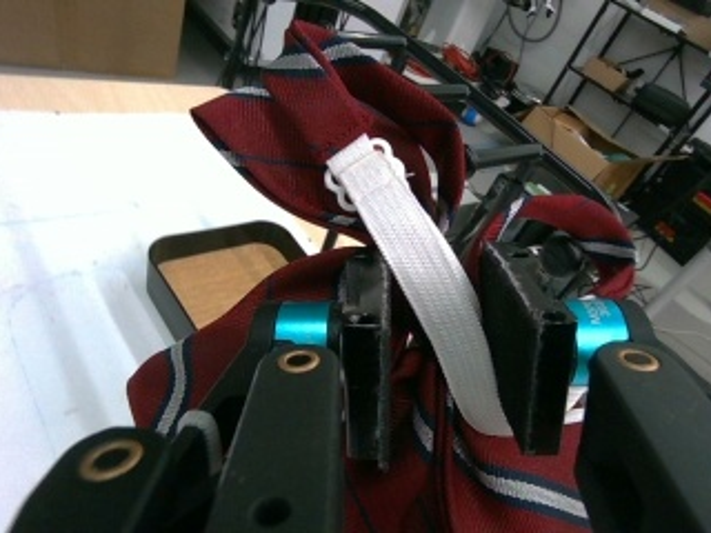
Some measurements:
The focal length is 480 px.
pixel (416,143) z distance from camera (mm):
113
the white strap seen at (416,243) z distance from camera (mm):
95
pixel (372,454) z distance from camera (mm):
85
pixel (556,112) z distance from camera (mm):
2596
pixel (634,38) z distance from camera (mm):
2715
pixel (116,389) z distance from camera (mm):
261
